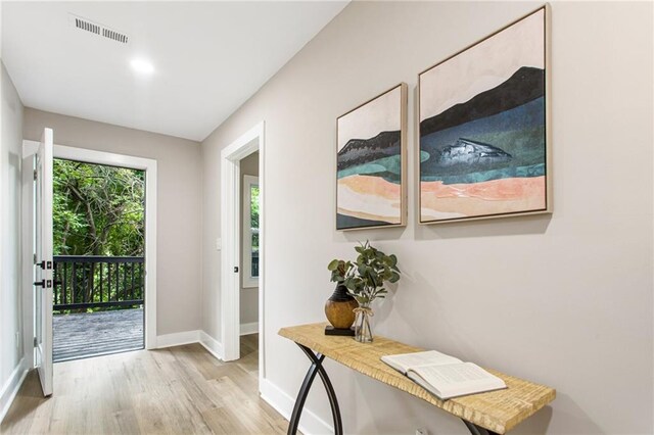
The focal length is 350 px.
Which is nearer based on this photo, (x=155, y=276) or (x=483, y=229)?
(x=483, y=229)

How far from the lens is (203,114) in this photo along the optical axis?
355cm

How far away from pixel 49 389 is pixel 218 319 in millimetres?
1466

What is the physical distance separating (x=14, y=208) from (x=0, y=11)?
5.18 feet

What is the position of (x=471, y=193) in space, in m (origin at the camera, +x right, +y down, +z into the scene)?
(0.52, -0.09, 1.28)

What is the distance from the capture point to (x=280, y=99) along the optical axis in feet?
8.74

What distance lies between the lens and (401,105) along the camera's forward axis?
5.22 feet

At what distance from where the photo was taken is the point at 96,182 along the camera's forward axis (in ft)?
23.3

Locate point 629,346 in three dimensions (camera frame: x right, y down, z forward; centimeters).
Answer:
(80, 34, 93)

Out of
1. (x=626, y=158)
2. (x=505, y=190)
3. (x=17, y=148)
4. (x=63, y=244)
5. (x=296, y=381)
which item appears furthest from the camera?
(x=63, y=244)

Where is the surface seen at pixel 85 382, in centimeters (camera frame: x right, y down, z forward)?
(-206, 141, 301)

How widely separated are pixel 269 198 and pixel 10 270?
6.76ft

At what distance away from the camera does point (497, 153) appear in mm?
1198

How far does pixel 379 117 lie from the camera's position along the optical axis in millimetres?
1712

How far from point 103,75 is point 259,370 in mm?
2688

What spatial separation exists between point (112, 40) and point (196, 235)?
2.49 m

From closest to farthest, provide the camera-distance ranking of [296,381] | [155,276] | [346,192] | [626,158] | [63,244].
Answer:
[626,158] < [346,192] < [296,381] < [155,276] < [63,244]

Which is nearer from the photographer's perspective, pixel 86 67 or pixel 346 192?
pixel 346 192

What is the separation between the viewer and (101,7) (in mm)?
1972

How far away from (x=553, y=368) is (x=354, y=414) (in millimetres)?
1097

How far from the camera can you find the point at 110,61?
2535 mm

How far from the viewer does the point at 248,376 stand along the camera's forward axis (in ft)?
10.4

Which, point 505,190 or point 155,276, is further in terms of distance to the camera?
point 155,276
